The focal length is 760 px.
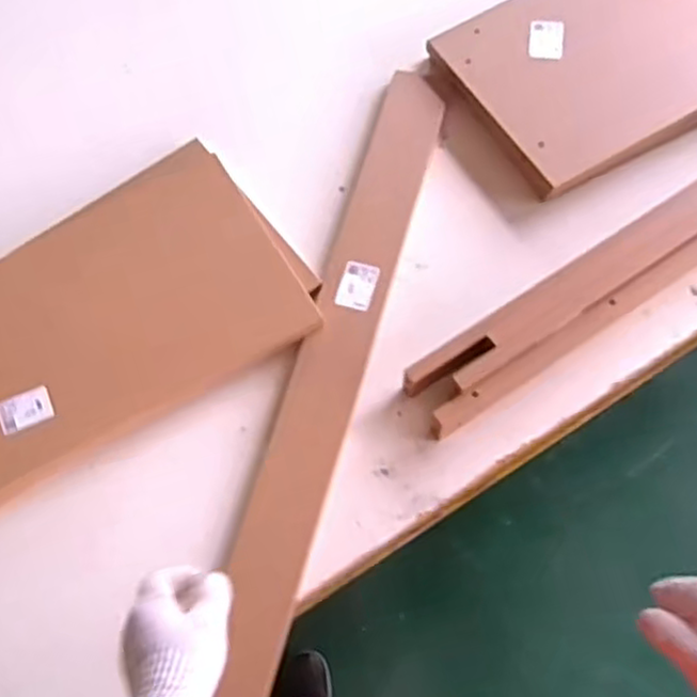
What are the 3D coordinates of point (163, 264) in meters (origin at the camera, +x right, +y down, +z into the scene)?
(-0.241, -0.106, 1.002)

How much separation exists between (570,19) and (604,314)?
17.86 inches

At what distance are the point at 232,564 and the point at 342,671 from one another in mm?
697

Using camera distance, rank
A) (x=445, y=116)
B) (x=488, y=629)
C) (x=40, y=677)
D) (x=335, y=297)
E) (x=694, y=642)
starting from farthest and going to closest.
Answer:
(x=488, y=629) > (x=445, y=116) > (x=335, y=297) > (x=40, y=677) > (x=694, y=642)

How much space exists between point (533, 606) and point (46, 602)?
95.5 cm

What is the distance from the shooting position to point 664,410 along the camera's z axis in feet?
5.31

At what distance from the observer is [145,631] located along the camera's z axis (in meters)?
0.56

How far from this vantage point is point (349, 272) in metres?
0.95

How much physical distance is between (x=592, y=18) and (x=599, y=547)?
96.0 cm

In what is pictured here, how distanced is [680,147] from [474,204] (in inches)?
11.00

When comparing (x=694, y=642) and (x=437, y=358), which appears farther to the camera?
(x=437, y=358)

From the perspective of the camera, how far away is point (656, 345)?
93.1 centimetres

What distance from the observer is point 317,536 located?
817 millimetres

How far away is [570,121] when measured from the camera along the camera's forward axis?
1.04 meters

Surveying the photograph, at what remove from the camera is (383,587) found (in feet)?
4.67

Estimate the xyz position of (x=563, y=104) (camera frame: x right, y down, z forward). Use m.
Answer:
(0.274, -0.309, 1.051)

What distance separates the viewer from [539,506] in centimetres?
150.2

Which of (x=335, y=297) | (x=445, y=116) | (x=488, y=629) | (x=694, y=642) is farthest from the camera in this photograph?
(x=488, y=629)

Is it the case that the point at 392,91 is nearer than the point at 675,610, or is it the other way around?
the point at 675,610

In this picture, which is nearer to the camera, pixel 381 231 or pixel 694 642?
pixel 694 642

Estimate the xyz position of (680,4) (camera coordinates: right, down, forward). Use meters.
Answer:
(0.446, -0.456, 1.127)

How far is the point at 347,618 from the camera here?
1.41m

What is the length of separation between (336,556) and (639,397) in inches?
39.99
